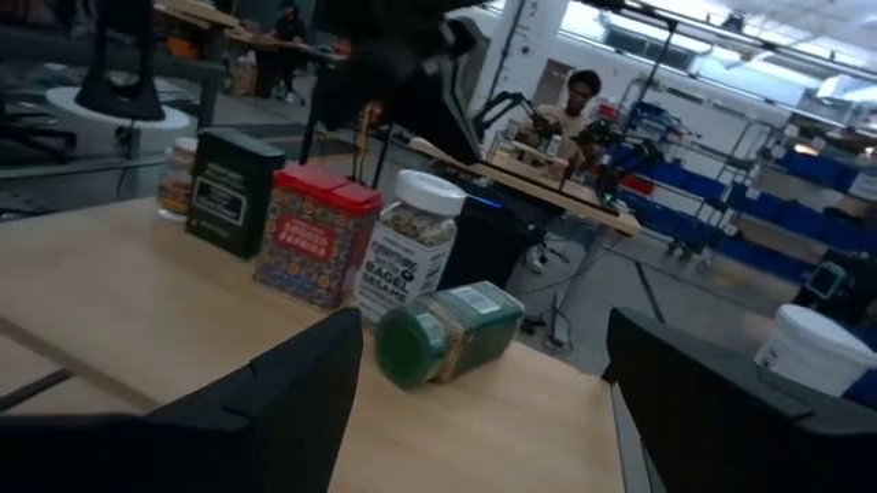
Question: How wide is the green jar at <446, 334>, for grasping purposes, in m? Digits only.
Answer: 0.052

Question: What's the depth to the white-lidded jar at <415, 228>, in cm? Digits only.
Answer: 26.8

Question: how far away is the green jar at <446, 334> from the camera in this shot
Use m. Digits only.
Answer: 0.256

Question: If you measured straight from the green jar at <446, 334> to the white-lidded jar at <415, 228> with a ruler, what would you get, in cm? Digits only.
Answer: 6.5

